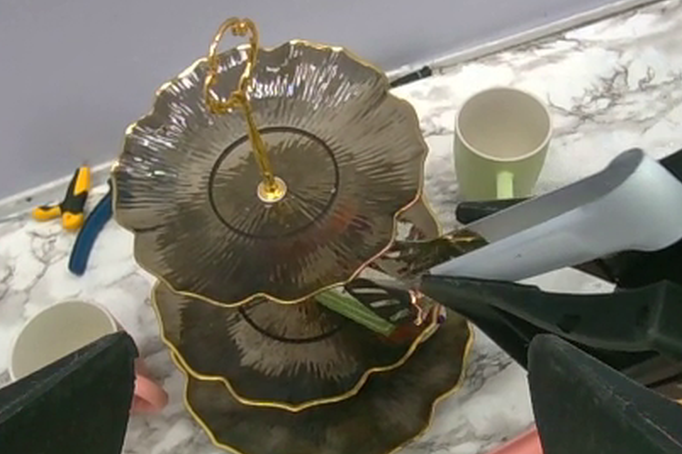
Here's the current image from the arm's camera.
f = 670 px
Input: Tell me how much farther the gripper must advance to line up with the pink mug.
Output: 0.218m
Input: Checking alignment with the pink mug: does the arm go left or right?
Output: left
